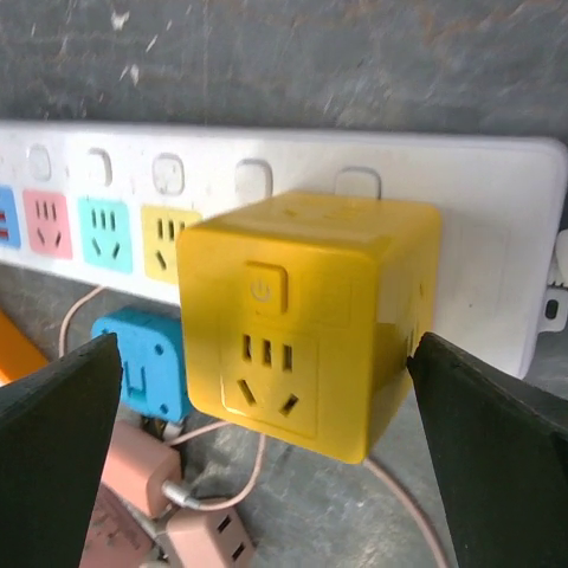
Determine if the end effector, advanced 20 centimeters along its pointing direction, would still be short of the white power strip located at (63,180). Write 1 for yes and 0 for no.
0
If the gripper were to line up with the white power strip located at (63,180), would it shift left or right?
Left
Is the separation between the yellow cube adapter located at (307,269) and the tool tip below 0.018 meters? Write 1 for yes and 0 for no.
0
